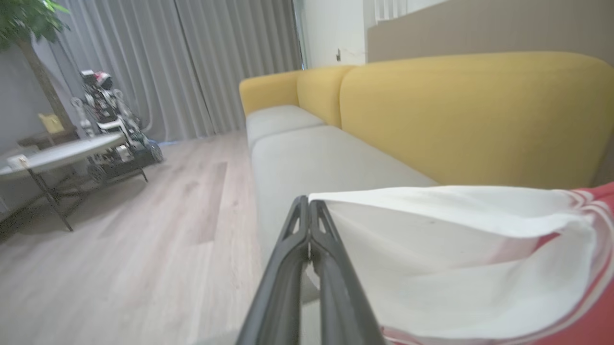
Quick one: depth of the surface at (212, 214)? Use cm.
140.0 centimetres.

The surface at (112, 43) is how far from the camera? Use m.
2.743 metres.

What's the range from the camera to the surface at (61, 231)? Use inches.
57.5 inches.

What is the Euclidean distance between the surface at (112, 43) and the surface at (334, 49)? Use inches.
108.5 inches.

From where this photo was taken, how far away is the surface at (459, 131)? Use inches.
25.1 inches.

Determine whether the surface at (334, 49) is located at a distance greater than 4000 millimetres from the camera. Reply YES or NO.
NO.

